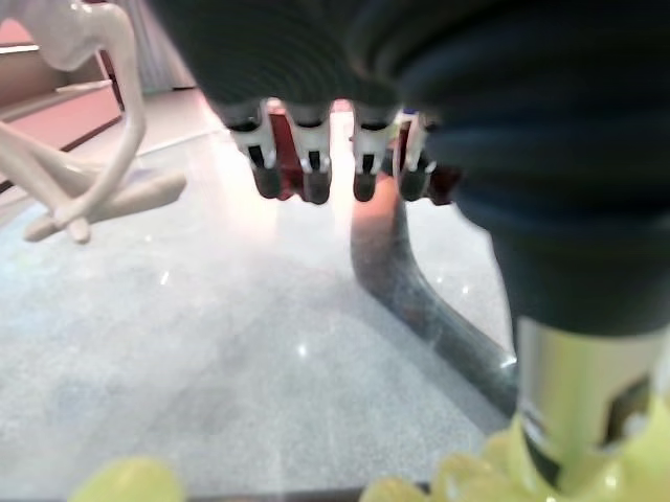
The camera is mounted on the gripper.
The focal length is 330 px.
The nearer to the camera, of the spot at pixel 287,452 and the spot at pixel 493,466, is the spot at pixel 493,466.
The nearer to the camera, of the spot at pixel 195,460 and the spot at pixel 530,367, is the spot at pixel 530,367.
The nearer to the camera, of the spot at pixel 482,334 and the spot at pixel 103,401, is the spot at pixel 103,401.
